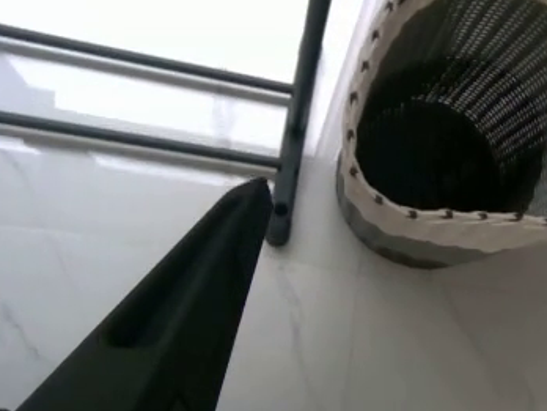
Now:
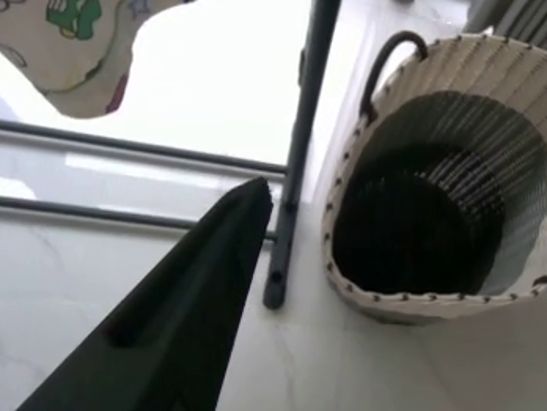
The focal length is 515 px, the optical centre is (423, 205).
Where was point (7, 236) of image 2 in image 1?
out of view
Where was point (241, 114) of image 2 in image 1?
[241, 24]
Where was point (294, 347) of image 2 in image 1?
[301, 290]
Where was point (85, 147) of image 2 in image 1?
[58, 52]
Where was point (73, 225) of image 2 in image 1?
[43, 143]
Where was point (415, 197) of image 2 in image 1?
[440, 126]
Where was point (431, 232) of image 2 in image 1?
[457, 166]
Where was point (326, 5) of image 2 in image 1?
out of view
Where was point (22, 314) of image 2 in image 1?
out of view
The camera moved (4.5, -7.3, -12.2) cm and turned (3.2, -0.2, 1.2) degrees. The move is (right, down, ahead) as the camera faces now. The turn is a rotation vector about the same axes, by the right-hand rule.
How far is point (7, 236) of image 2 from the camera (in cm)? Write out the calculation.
In image 1: out of view, so can't triangulate
Depth by eye ≈ 83.4 cm
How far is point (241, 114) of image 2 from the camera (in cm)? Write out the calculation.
In image 1: (241, 24)
Lens distortion: small
With the camera's turn undone = (241, 24) rotated by (-3.2, 0.2, -1.2) degrees = (243, 60)
Shift in y = 60 − 114 = -54 px
Pixels from centre = 60 − 205 = -145 px
Depth = (focal length × move down − pixels from centre × move ahead) ÷ shift = (515 × (-7.3) − (-145) × (-12.2)) ÷ (-54) = (-3759.5 − 1769) ÷ (-54) = -5528.5 ÷ (-54) = 102.4 cm
